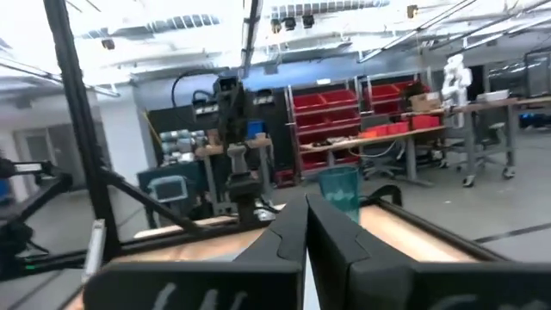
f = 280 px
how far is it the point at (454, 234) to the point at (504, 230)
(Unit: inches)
87.4 in or so.
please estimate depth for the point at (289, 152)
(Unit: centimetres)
376.7 cm.
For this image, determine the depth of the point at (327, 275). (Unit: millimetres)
I'd estimate 76 mm.
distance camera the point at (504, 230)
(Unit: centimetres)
217.5 cm from the camera.
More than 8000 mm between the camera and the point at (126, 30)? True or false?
false
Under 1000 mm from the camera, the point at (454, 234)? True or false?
true
